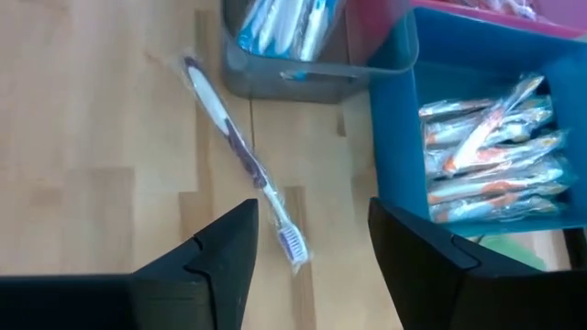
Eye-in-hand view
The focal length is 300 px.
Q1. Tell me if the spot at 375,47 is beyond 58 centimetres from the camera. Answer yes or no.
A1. no

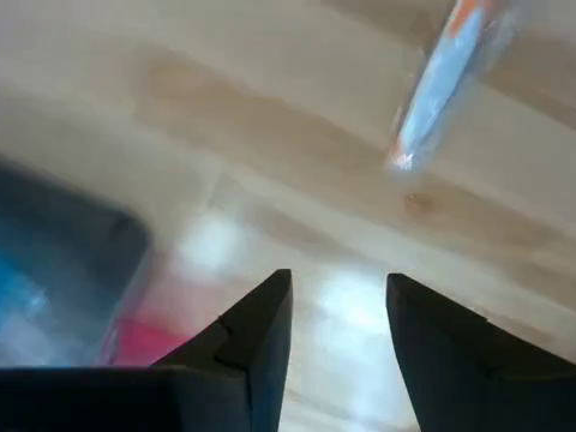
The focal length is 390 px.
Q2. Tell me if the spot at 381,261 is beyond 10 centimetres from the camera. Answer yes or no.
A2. yes

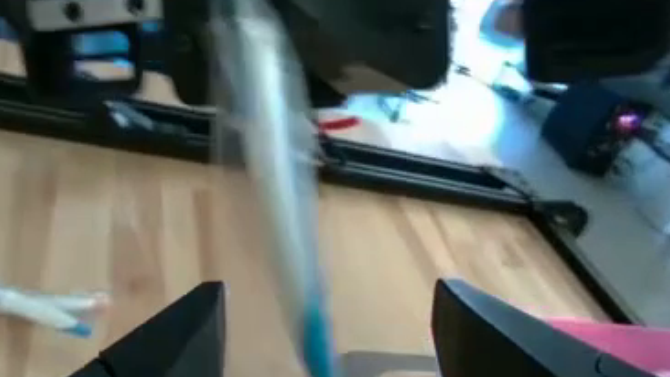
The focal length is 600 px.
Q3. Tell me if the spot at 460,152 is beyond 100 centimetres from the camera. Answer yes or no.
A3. no

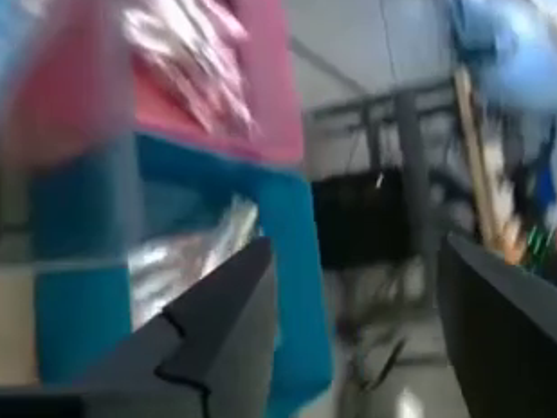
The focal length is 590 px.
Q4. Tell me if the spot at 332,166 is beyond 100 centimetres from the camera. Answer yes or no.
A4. yes

